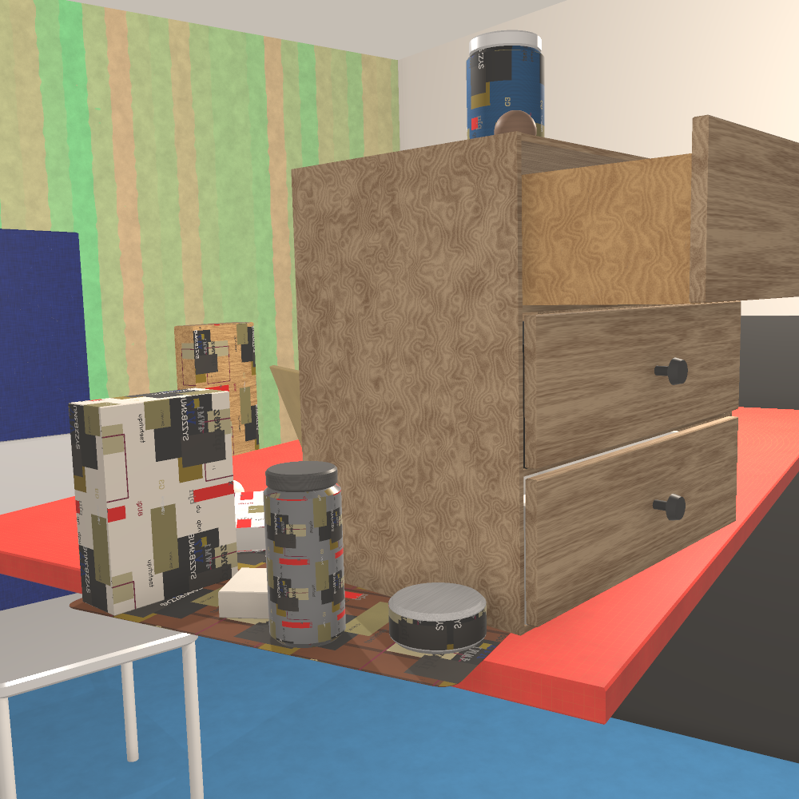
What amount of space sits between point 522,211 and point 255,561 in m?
0.505

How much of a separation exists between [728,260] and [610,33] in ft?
12.147

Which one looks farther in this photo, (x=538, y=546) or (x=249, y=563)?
(x=249, y=563)

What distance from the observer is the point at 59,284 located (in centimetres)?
306.5

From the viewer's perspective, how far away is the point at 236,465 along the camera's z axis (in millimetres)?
1539

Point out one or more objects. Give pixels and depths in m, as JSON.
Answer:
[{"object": "box", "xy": [153, 495], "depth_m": 0.850}]

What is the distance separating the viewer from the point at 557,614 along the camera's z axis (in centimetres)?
77.8

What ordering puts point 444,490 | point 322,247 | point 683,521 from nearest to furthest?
point 444,490 < point 322,247 < point 683,521

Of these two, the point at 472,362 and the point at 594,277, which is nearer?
the point at 594,277

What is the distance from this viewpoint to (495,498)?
0.760 meters

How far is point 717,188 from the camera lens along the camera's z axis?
0.627 m

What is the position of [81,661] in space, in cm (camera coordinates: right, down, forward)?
(-62.4, 51.6, 171.2)

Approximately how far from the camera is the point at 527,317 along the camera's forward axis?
28.65 inches

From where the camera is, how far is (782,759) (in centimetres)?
214.3

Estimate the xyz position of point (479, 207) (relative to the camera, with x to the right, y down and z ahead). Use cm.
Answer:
(6.7, -16.3, 73.8)

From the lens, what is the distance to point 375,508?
862 millimetres

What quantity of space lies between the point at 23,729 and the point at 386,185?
2175 mm

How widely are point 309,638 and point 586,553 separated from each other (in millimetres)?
266
